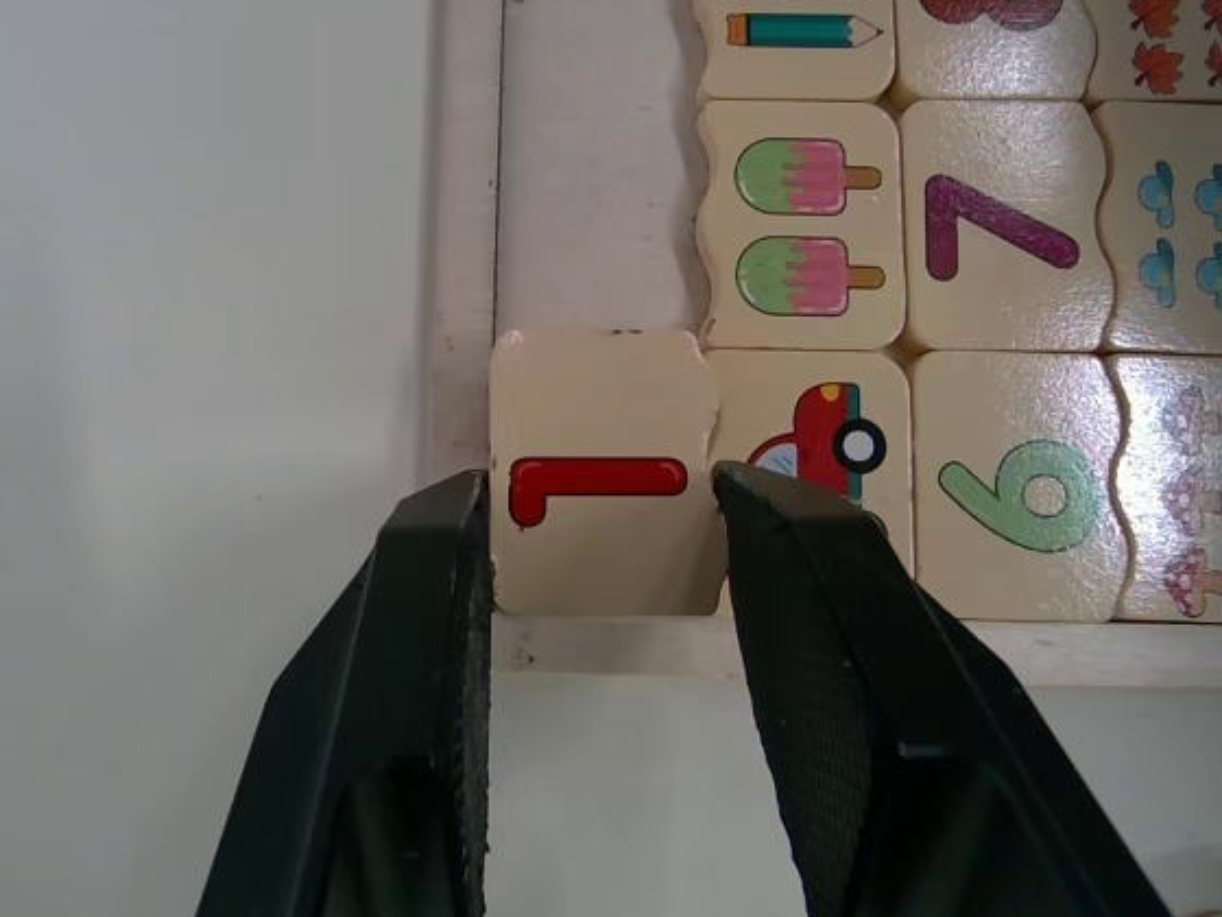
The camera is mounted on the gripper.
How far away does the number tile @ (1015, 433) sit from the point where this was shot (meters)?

approx. 0.113 m

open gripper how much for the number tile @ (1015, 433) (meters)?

approx. 0.026 m

